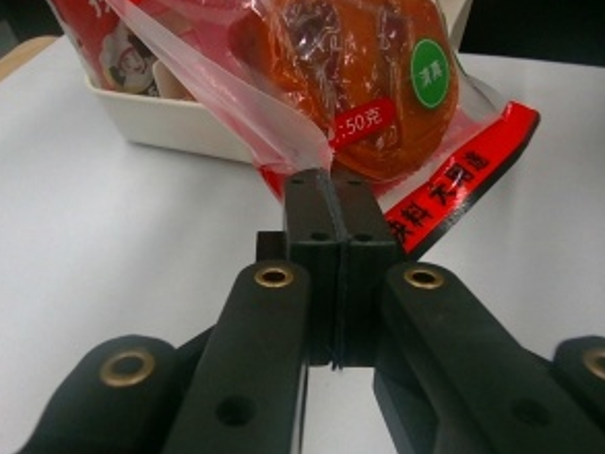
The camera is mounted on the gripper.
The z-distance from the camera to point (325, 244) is 0.084m.
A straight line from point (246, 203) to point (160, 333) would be 0.094m long.
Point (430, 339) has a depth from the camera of 0.062m.
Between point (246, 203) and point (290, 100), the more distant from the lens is point (246, 203).
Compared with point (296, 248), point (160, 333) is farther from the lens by 0.139m.
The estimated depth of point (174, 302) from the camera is 0.234m.
